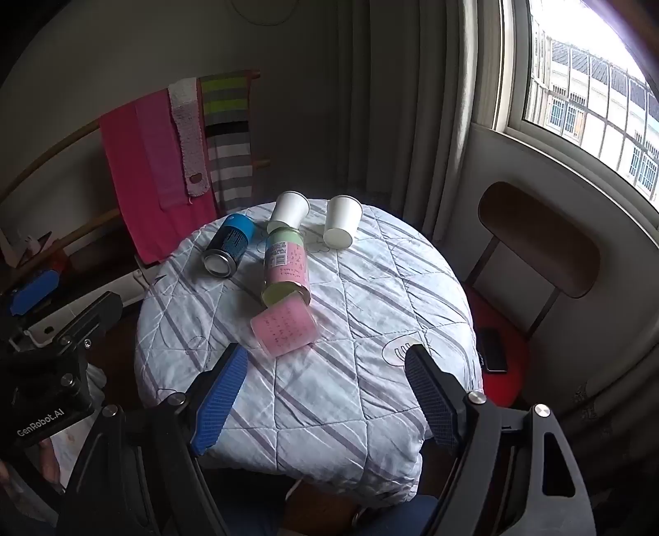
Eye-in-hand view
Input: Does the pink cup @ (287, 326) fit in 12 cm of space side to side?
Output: Yep.
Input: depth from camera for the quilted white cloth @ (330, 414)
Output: 25.0 cm.
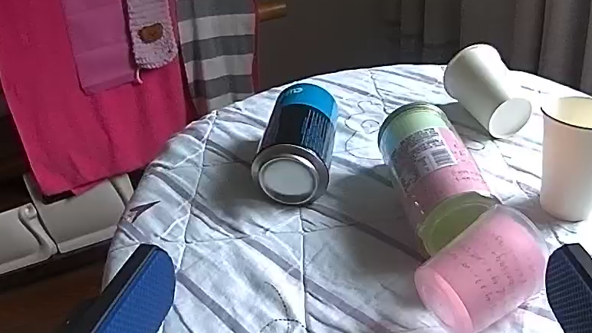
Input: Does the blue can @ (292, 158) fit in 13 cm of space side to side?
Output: Yep.
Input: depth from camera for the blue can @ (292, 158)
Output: 37.2 cm.
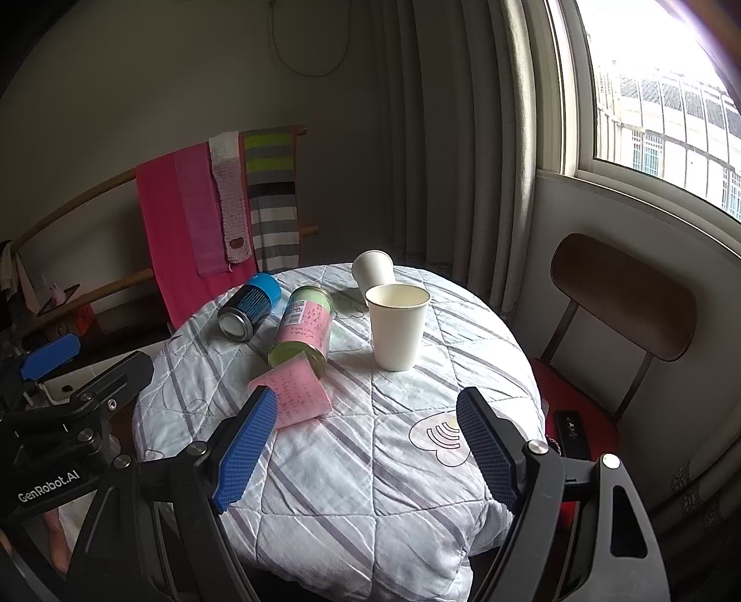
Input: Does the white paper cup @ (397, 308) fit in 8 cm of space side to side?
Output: Yep.
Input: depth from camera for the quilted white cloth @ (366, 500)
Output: 20.1 cm.
